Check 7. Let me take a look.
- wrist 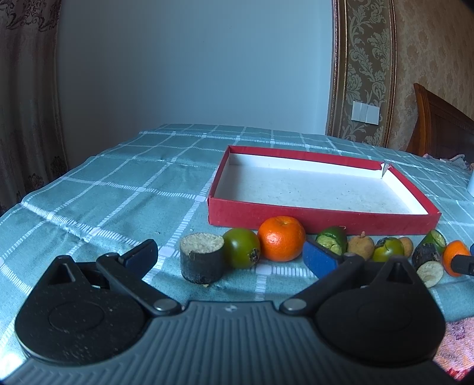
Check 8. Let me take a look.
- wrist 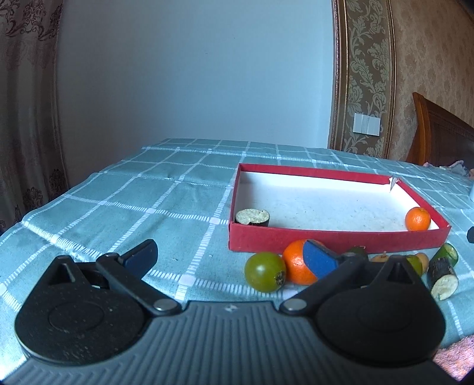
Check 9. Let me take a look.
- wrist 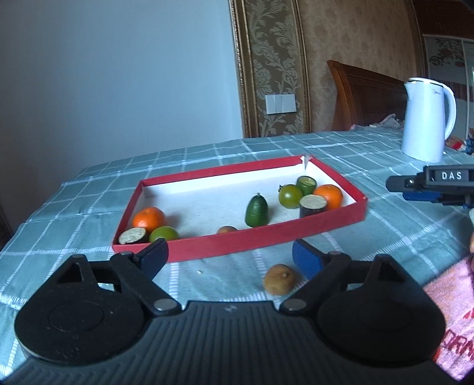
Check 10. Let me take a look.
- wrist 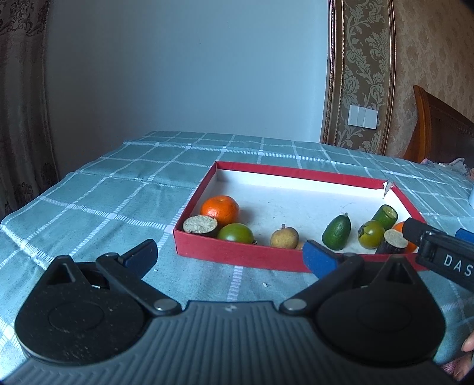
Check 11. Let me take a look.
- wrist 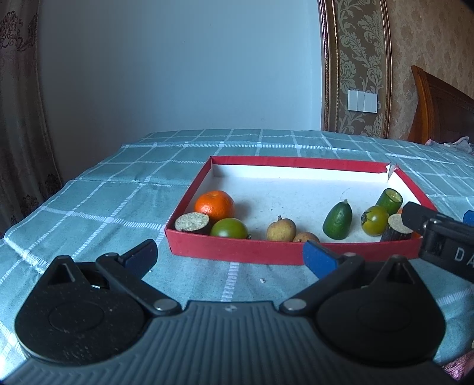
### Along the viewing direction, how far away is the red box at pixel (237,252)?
It's 189 mm away.

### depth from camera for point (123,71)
723 mm from the camera.

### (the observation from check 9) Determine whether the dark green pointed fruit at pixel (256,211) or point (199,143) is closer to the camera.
The dark green pointed fruit at pixel (256,211) is nearer.

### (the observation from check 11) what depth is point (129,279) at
Maybe 72 mm.

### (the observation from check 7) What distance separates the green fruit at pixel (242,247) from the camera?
Close to 169 mm.

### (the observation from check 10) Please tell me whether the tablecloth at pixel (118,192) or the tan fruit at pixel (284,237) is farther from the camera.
Looks like the tablecloth.

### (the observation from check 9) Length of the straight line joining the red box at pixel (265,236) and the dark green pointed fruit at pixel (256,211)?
roughly 44 mm

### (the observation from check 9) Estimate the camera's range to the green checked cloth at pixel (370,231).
That's 232 mm.

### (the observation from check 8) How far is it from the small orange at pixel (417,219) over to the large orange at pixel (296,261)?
Looks like 213 mm.

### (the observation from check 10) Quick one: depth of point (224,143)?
Approximately 598 mm.

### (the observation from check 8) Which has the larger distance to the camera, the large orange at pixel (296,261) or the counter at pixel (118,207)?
The farther one is the counter.

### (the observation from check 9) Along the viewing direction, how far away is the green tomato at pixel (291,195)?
The green tomato at pixel (291,195) sits about 295 mm away.

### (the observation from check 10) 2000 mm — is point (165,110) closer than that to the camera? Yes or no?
yes

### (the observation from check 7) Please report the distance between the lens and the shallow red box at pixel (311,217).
The camera is 207 mm from the shallow red box at pixel (311,217).

